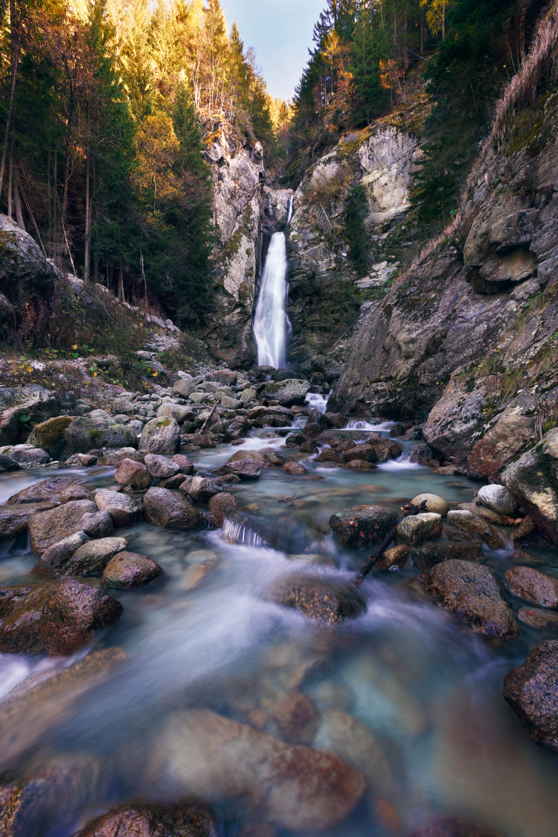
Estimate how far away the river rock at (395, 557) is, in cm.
328.7
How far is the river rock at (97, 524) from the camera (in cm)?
369.7
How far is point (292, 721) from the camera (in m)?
1.980
